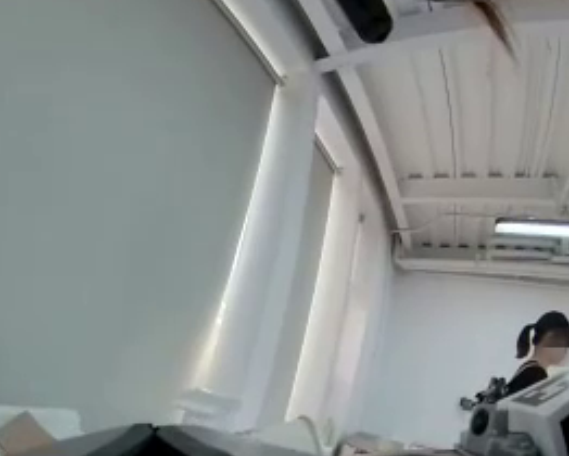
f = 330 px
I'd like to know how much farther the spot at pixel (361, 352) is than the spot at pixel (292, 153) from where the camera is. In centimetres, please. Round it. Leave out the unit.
131
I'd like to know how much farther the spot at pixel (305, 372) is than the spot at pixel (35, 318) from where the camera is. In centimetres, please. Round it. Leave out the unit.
168
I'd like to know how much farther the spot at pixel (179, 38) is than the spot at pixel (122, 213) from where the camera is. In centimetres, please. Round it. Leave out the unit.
27
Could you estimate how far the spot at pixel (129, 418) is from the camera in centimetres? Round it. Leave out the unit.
96
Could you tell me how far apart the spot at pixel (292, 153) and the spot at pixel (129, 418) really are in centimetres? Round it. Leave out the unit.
148
